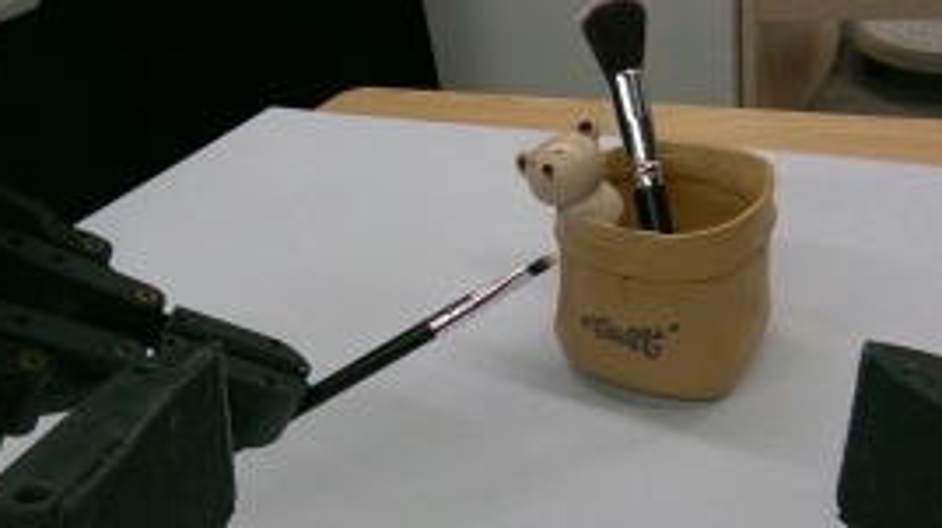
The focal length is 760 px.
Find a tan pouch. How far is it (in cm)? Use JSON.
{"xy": [663, 298], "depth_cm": 26.2}
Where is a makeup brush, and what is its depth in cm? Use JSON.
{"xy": [614, 12], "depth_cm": 28.7}
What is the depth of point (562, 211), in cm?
26.9
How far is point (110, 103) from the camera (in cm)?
131.0
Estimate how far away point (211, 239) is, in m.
0.495
